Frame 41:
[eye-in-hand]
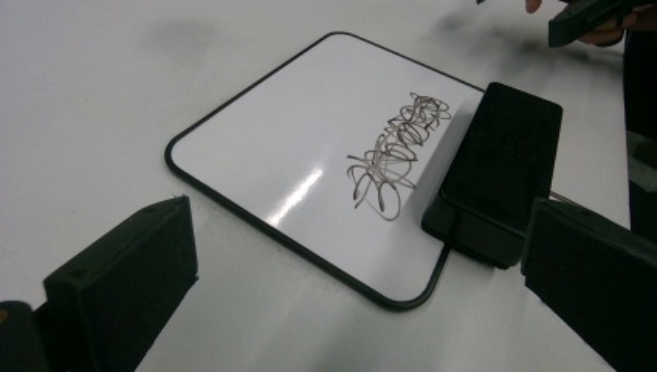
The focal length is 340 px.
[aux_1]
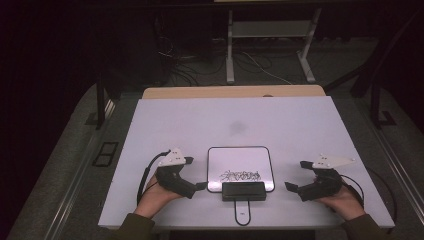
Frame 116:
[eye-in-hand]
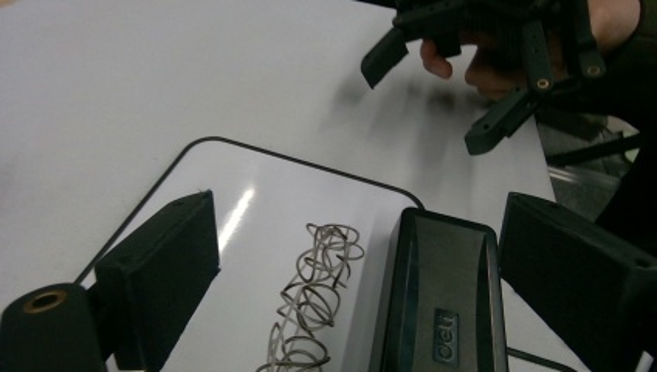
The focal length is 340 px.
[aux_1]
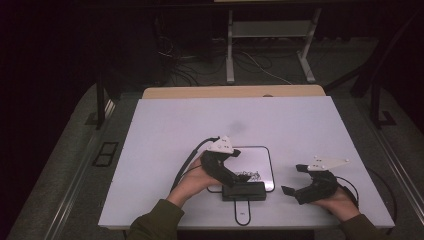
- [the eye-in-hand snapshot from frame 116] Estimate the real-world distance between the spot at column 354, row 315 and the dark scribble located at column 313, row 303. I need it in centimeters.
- approximately 2.1 cm
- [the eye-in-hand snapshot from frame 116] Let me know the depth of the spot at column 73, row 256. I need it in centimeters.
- approximately 16.9 cm
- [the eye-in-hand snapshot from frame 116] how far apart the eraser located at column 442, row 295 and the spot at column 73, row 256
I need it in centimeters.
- approximately 18.0 cm
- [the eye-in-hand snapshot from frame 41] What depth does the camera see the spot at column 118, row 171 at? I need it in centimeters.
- approximately 18.0 cm
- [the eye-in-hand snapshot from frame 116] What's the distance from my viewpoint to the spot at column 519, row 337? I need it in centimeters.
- approximately 17.0 cm
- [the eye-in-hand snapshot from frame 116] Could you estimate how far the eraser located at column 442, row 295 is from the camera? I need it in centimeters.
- approximately 14.4 cm
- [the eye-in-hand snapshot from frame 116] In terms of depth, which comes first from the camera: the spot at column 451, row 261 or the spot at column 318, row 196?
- the spot at column 451, row 261
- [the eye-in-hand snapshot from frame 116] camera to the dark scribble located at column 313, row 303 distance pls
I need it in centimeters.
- approximately 16.5 cm
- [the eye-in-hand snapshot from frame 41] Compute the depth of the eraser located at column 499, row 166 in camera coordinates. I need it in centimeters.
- approximately 17.2 cm
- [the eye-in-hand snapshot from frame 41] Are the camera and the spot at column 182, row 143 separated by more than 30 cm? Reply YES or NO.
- NO
